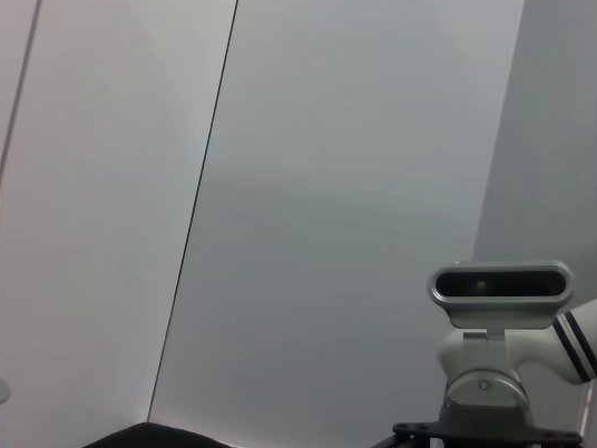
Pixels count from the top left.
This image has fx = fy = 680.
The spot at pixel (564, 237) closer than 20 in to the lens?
no
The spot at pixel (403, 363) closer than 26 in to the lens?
no
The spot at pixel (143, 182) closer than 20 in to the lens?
no
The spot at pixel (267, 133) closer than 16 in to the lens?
no
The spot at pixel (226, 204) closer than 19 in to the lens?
no
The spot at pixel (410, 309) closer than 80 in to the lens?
yes
